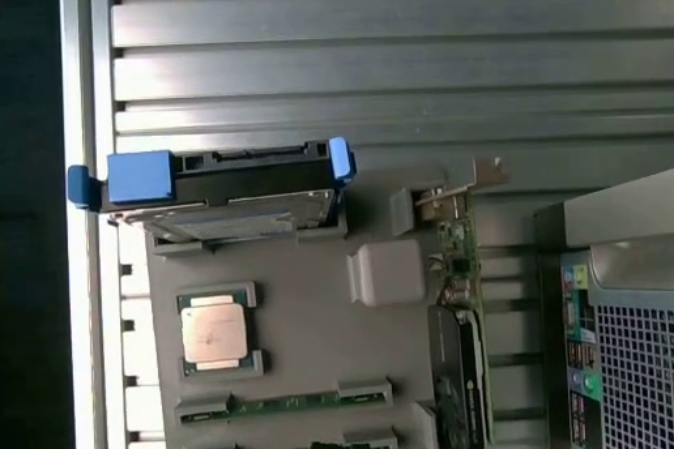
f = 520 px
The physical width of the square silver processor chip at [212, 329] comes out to 42 mm.
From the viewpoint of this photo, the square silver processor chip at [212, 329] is 349 mm away.
